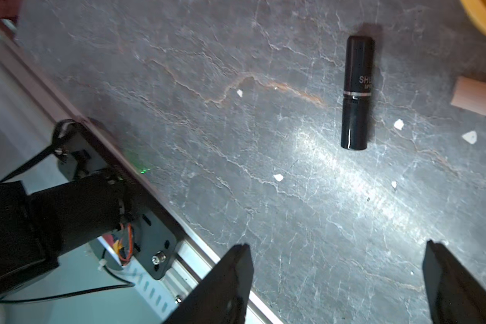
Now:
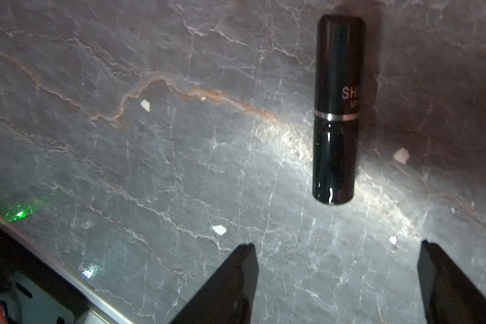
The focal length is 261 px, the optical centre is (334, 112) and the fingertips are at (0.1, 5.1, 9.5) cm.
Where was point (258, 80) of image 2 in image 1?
[310, 76]
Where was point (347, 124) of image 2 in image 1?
[362, 99]
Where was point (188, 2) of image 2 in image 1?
[272, 30]
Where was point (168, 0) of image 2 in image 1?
[260, 29]
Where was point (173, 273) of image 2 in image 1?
[244, 210]
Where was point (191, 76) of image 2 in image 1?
[269, 74]
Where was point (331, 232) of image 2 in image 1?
[352, 178]
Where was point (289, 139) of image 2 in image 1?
[327, 114]
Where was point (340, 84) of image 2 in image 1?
[359, 75]
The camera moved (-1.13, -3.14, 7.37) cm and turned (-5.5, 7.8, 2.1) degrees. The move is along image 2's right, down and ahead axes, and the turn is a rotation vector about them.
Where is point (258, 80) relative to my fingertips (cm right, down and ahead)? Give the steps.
In image 1: (310, 76)
Lens distortion: small, but non-square pixels can throw off triangulation
Depth by eye ≈ 13.2 cm
Right of the camera = (x - centre x) × depth / focal length = (258 - 334) × 13.2 / 261 = -3.8 cm
Down from the camera = (y - centre y) × depth / focal length = (80 - 112) × 13.2 / 261 = -1.6 cm
From the fingertips = (right, down, depth) - fingertips = (-3.8, -1.6, 13.2) - (0.1, 5.1, 9.5) = (-3.9, -6.7, 3.7) cm
Would the fingertips close on that exact spot? no
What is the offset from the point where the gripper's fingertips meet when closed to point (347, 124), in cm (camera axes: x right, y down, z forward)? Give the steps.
In image 1: (362, 99)
Lens distortion: small
Corrected for the turn = (362, 99) rotated by (5.5, -7.8, -2.1) degrees = (325, 73)
Parallax in y = 73 - 124 = -51 px
Pixels from centre = 73 - 112 = -39 px
Depth = (focal length × move down - pixels from centre × move ahead) / parallax = (261 × (-3.14) - (-39) × 7.37) / (-51) = (-819.54 - (-287.43)) / (-51) = -532.11 / (-51) = 10.4 cm
Right of the camera = (x - centre x) × depth / focal length = (347 - 334) × 10.4 / 261 = 0.5 cm
Down from the camera = (y - centre y) × depth / focal length = (124 - 112) × 10.4 / 261 = 0.5 cm
From the fingertips = (right, down, depth) - fingertips = (0.5, 0.5, 10.4) - (0.1, 5.1, 9.5) = (0.4, -4.6, 0.9) cm
Would the fingertips close on that exact spot? no
